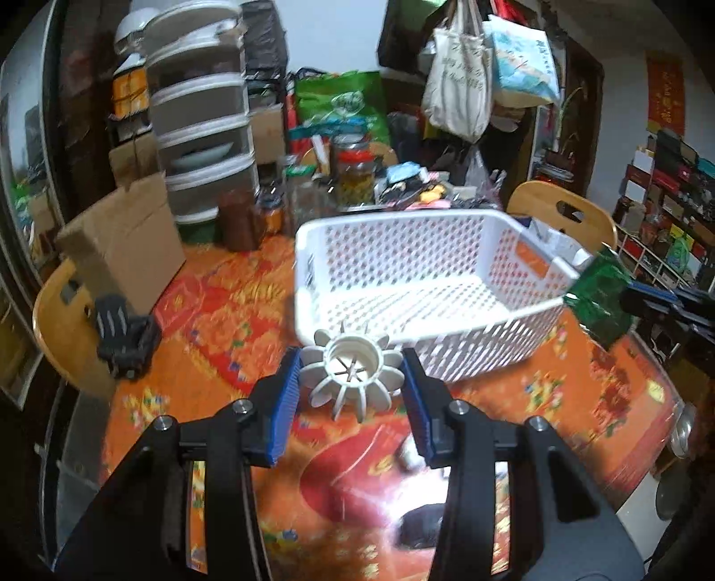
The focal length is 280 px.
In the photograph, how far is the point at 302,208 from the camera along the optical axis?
0.55 metres

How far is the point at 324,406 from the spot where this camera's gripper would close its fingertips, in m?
0.18

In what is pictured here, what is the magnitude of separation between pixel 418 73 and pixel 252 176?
0.81 metres

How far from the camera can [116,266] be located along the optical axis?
30.4cm

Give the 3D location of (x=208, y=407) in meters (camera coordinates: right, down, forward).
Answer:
(-0.165, 0.146, 0.265)

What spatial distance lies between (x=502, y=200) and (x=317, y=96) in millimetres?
869

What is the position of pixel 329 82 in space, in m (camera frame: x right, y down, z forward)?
(-0.085, -0.818, 0.904)

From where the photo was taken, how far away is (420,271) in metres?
0.41

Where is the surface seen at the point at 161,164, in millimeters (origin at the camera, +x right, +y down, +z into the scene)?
(-430, -268, 473)

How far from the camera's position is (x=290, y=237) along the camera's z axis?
578 mm

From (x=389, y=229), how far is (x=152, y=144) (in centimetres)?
97.2

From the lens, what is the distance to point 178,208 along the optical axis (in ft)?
1.74

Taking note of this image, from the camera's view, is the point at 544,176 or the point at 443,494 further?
the point at 544,176

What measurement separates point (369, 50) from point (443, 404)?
156.9 centimetres

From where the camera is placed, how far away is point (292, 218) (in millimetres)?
562

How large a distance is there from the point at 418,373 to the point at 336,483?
18.9cm

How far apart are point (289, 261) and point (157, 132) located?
42.2cm

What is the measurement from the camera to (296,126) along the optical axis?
3.281 ft

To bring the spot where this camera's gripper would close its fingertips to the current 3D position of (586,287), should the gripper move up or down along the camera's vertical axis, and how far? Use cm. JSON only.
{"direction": "up", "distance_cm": 3.1}

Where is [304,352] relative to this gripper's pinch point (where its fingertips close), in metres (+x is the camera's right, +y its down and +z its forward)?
(-0.018, -0.006, -0.022)

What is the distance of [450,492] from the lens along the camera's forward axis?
49mm

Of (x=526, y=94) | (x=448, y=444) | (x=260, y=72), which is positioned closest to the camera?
(x=448, y=444)

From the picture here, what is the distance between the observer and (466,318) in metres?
0.35

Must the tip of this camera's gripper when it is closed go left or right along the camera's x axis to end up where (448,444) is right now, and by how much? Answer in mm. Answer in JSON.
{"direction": "right", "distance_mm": 29}

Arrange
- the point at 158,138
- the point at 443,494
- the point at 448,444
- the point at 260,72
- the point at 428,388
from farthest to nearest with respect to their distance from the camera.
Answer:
the point at 260,72, the point at 158,138, the point at 443,494, the point at 428,388, the point at 448,444

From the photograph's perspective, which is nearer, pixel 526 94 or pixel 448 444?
pixel 448 444

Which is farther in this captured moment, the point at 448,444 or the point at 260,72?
the point at 260,72
